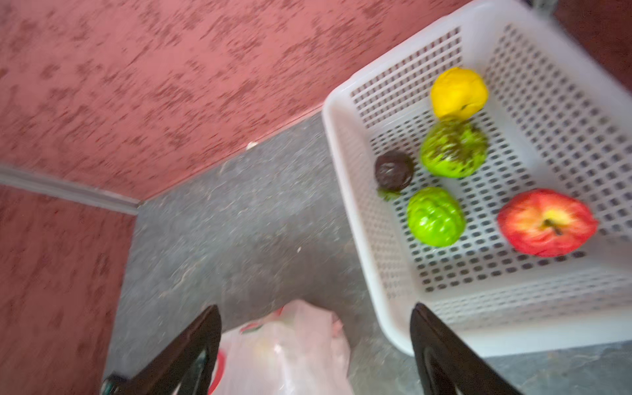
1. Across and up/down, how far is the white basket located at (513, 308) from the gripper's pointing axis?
7.8 in to the right; 4.1 in down
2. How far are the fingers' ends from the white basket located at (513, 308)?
roughly 9.4 in
